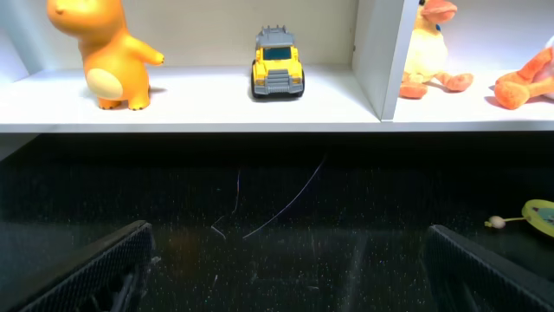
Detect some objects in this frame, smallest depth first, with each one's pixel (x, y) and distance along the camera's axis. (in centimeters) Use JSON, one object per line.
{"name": "orange plush toy", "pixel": [512, 90], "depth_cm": 28.5}
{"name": "orange dinosaur figurine", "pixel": [115, 70], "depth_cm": 29.9}
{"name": "yellow toy truck", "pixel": [276, 68], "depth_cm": 31.6}
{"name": "yellow duck plush toy", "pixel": [428, 53], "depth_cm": 32.4}

